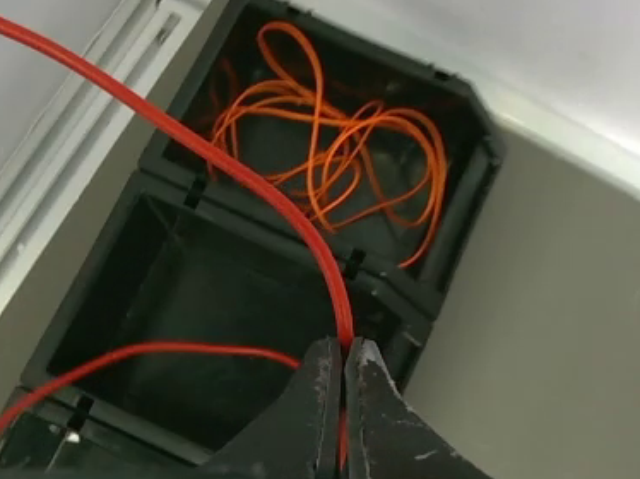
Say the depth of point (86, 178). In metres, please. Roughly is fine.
Depth: 0.45 m.

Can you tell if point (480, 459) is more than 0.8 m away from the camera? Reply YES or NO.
NO

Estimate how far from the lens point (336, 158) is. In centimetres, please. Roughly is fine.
43 cm, roughly.

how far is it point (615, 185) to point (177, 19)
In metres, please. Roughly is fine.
Best guess: 0.32 m.

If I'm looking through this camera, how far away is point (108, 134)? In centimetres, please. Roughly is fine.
It's about 46 cm away.

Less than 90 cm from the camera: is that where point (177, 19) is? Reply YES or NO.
YES

